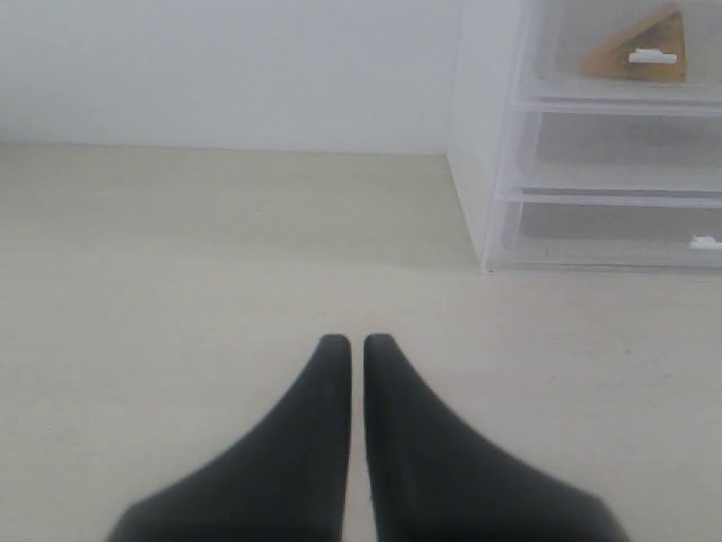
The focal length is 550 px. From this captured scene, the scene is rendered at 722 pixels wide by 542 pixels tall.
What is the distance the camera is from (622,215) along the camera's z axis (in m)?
0.456

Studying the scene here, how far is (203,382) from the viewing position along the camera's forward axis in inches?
14.27

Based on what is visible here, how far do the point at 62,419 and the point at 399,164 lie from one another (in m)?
0.446

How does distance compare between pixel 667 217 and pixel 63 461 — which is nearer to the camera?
pixel 63 461

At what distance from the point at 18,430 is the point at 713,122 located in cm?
51.0

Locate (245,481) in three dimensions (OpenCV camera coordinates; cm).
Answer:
(-1.3, 2.6, 6.2)

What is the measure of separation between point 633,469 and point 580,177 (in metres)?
0.221

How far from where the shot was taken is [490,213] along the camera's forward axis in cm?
45.3

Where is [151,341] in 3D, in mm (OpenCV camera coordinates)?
(-146, 67, 393)

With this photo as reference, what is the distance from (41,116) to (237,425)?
1.741 ft

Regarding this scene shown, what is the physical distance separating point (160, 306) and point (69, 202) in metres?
0.215

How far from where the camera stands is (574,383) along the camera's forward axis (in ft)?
1.212

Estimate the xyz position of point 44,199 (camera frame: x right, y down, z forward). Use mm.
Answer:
(-319, -47, 569)

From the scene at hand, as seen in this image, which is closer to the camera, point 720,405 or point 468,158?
point 720,405

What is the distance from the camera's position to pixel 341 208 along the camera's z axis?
56.8 centimetres

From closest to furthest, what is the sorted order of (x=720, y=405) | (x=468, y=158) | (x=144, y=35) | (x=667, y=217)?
(x=720, y=405)
(x=667, y=217)
(x=468, y=158)
(x=144, y=35)

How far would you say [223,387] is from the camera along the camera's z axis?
35.8cm

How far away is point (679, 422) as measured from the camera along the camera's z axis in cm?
34.4

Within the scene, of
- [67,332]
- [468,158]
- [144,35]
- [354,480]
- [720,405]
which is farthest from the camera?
[144,35]

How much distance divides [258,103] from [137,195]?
0.180m

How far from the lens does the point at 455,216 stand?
1.835 feet

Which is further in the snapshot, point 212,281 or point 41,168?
point 41,168

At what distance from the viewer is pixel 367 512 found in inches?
11.39
